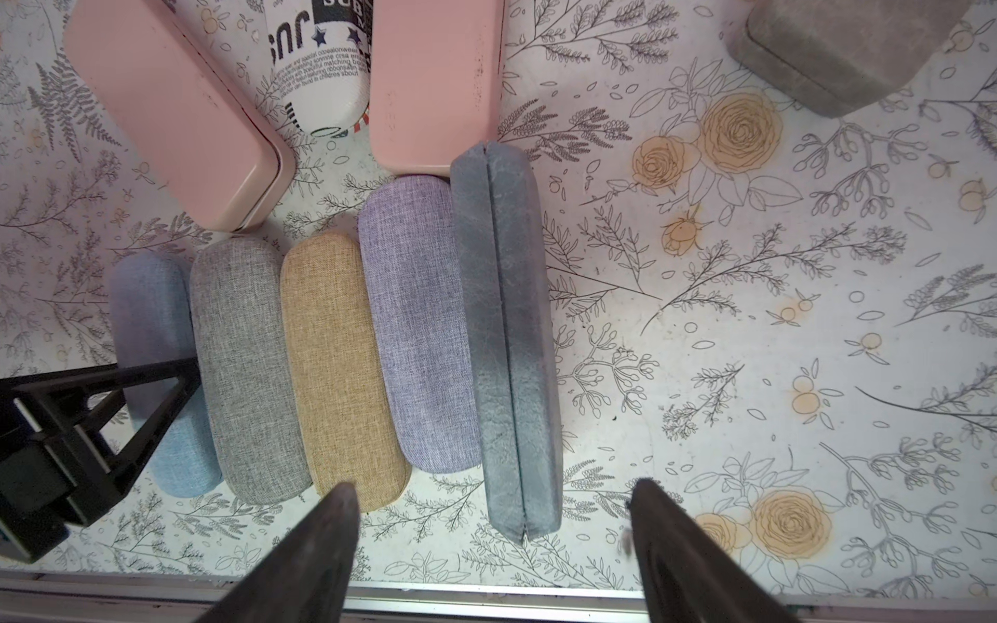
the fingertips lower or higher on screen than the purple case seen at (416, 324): lower
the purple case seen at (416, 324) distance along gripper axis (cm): 10.3
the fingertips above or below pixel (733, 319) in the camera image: below
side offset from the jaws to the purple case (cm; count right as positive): -4.3
